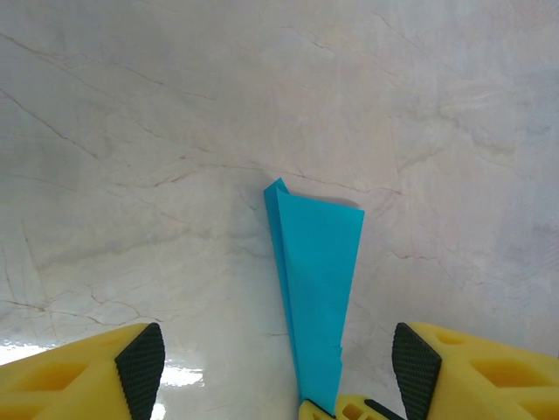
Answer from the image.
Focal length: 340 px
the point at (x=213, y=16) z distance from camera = 171mm.
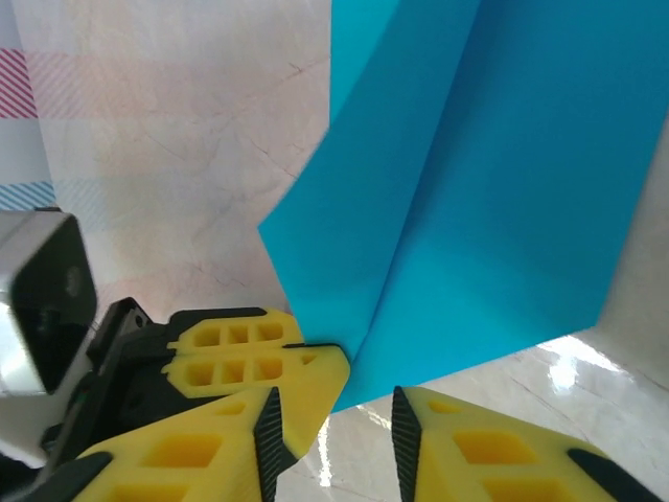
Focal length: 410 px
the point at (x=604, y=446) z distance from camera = 103mm.
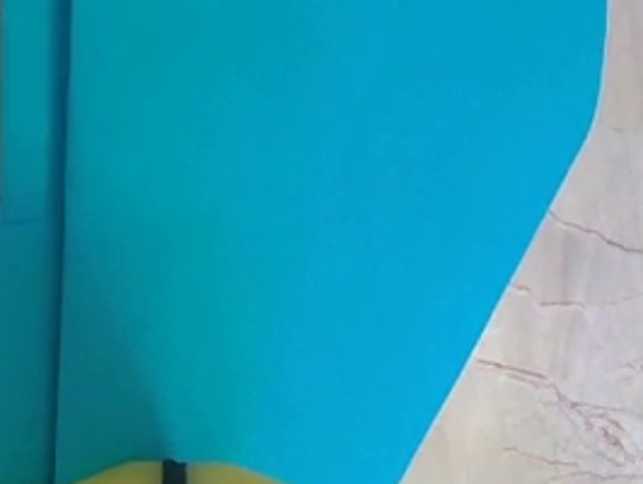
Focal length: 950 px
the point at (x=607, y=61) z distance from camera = 147mm.
